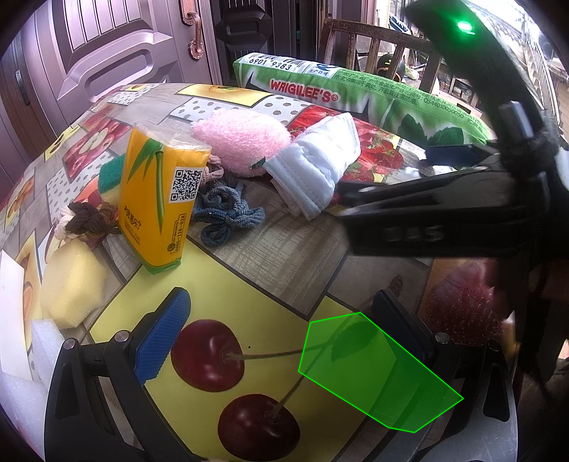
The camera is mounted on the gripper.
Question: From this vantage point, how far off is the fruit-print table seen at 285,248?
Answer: 0.129 meters from the camera.

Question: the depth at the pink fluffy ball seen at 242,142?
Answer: About 0.133 meters from the camera.

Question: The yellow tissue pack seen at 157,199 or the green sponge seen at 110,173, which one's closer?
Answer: That's the yellow tissue pack.

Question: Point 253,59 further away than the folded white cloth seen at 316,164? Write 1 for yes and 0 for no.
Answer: 1

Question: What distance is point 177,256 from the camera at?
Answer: Estimated at 0.114 meters.

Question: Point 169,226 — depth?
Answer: Approximately 0.098 meters.

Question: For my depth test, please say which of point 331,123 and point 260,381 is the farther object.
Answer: Point 331,123 is more distant.

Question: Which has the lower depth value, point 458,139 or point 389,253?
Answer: Point 389,253, by the look of it.

